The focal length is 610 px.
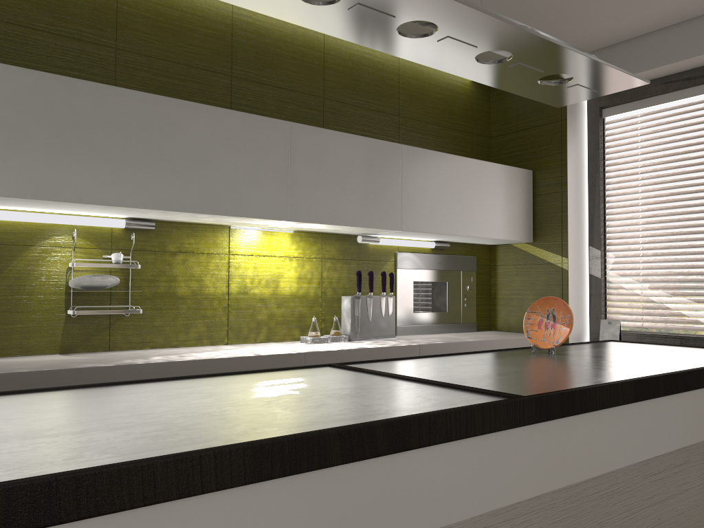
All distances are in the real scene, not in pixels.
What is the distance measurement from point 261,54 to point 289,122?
1.74ft

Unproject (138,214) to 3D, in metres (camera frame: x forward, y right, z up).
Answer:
(2.39, -0.84, 0.20)

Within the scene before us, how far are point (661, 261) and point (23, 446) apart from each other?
321cm

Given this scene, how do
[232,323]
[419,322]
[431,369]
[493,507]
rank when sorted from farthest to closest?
[419,322] > [232,323] > [431,369] > [493,507]

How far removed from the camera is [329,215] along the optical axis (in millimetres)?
2738

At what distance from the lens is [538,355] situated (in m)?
1.99

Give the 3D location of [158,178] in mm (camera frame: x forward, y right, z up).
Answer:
(2264, -719, 318)

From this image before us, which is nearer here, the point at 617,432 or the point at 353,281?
the point at 617,432

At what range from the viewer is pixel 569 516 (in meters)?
1.61

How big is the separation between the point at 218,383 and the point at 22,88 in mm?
1316

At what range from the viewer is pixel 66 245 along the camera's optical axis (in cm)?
237

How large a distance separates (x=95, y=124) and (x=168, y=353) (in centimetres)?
90

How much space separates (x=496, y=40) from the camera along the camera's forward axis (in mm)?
1575

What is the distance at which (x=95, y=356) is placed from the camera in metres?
2.29

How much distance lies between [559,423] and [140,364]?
141cm

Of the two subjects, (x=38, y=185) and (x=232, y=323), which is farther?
(x=232, y=323)

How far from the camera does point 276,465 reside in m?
0.84

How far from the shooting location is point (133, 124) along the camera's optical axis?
2.21 m

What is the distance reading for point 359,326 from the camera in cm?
306

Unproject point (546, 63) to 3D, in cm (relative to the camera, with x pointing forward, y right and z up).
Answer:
(173, 55, 57)

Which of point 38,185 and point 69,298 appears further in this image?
point 69,298

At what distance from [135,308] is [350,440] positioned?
1.84 m

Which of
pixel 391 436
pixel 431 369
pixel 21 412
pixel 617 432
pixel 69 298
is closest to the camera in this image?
pixel 391 436
